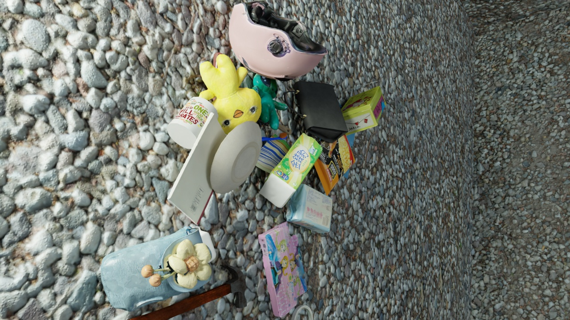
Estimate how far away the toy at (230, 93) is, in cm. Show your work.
Edge pixels: (221, 54), (254, 122)
True span ≈ 17.8 cm
Span in the image = sqrt((254 - 221)^2 + (122 - 54)^2) = 76 px
Focal length ≈ 410 px
Depth = focal length * true span / span in the image = 410 * 17.8 / 76 = 96.0 cm
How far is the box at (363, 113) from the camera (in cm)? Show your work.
Edge pixels: (342, 115), (385, 101)
True span ≈ 15.2 cm
Span in the image = sqrt((385 - 342)^2 + (115 - 101)^2) = 45 px
Depth = focal length * true span / span in the image = 410 * 15.2 / 45 = 138.5 cm
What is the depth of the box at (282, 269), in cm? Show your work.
Edge pixels: (274, 227), (289, 311)
True span ≈ 23.7 cm
Span in the image = sqrt((289 - 274)^2 + (311 - 227)^2) = 85 px
Depth = focal length * true span / span in the image = 410 * 23.7 / 85 = 114.3 cm
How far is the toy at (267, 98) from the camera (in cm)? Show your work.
Edge pixels: (260, 75), (275, 130)
True span ≈ 14.8 cm
Span in the image = sqrt((275 - 260)^2 + (130 - 75)^2) = 57 px
Depth = focal length * true span / span in the image = 410 * 14.8 / 57 = 106.5 cm
